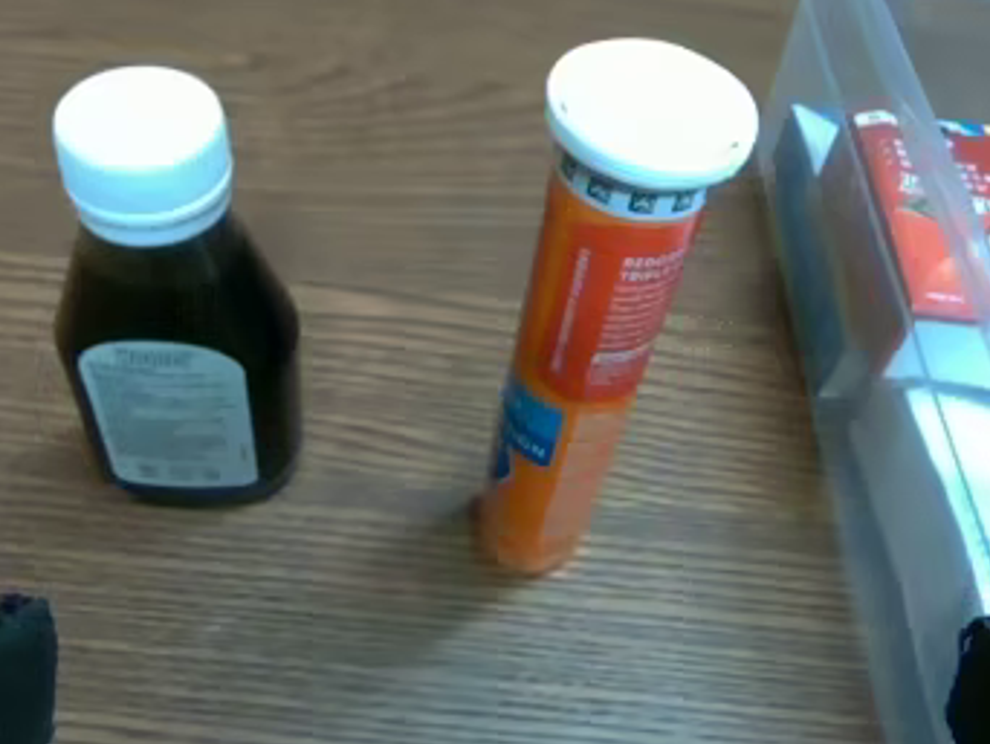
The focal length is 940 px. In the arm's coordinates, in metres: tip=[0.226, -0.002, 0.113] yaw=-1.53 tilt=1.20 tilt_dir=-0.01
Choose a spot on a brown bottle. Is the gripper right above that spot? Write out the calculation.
Brown bottle: pixel (180, 319)
Spot straight below the gripper: below the picture
Error right in the picture: about -0.058 m
Error up in the picture: about 0.086 m
Picture right, in the arm's axes = (cos(yaw), sin(yaw)) = (cos(-1.53), sin(-1.53)) = (0.041, -0.999)
Picture up, in the arm's axes = (-sin(yaw), cos(yaw)) = (0.999, 0.041)
Move = error right * picture right + error up * picture up = -0.058 * (0.041, -0.999) + 0.086 * (0.999, 0.041) = (0.084, 0.061) m
New position = tip + move = (0.226, -0.002) + (0.084, 0.061) = (0.310, 0.059) m
Length of the move = sqrt(0.084^2 + 0.061^2) = 0.104 m
Lined up (within 0.02 m)? 0.104 >= 0.02, so no
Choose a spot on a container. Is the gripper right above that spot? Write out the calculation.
Container: pixel (649, 108)
Spot straight below the gripper: below the picture
Error right in the picture: about 0.021 m
Error up in the picture: about 0.082 m
Picture right, in the arm's axes = (cos(yaw), sin(yaw)) = (cos(-1.53), sin(-1.53)) = (0.041, -0.999)
Picture up, in the arm's axes = (-sin(yaw), cos(yaw)) = (0.999, 0.041)
Move = error right * picture right + error up * picture up = 0.021 * (0.041, -0.999) + 0.082 * (0.999, 0.041) = (0.083, -0.018) m
New position = tip + move = (0.226, -0.002) + (0.083, -0.018) = (0.309, -0.020) m
Length of the move = sqrt(0.083^2 + (-0.018)^2) = 0.085 m
Lined up (within 0.02 m)? 0.085 >= 0.02, so no
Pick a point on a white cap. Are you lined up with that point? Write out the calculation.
White cap: pixel (140, 125)
Spot straight below the gripper: below the picture
Error right in the picture: about -0.062 m
Error up in the picture: about 0.098 m
Picture right, in the arm's axes = (cos(yaw), sin(yaw)) = (cos(-1.53), sin(-1.53)) = (0.041, -0.999)
Picture up, in the arm's axes = (-sin(yaw), cos(yaw)) = (0.999, 0.041)
Move = error right * picture right + error up * picture up = -0.062 * (0.041, -0.999) + 0.098 * (0.999, 0.041) = (0.095, 0.066) m
New position = tip + move = (0.226, -0.002) + (0.095, 0.066) = (0.321, 0.064) m
Length of the move = sqrt(0.095^2 + 0.066^2) = 0.116 m
Lined up (within 0.02 m)? 0.116 >= 0.02, so no
